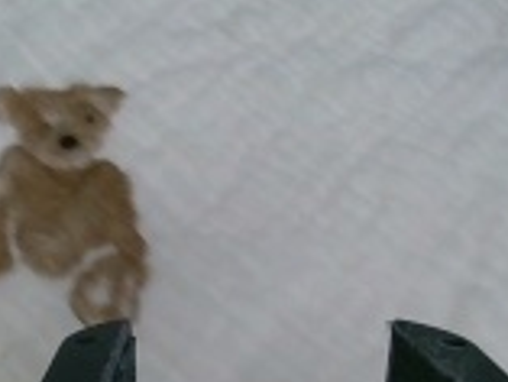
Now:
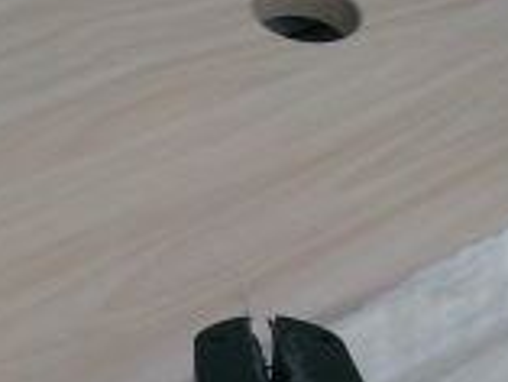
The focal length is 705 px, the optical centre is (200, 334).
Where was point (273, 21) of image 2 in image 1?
out of view
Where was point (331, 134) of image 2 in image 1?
out of view
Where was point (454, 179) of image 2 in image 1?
out of view
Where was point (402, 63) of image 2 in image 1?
out of view
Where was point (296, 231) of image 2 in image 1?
out of view
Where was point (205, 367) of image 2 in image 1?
on the gripper
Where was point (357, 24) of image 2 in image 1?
out of view
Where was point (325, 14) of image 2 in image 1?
out of view
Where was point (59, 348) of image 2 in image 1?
out of view
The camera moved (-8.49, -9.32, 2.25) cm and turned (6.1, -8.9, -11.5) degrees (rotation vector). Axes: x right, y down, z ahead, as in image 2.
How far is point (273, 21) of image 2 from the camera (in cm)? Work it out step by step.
Same point in image 1: out of view, so can't triangulate
Estimated depth: about 32.2 cm
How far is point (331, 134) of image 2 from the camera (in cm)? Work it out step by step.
Same point in image 1: out of view, so can't triangulate
Estimated depth: about 26.9 cm
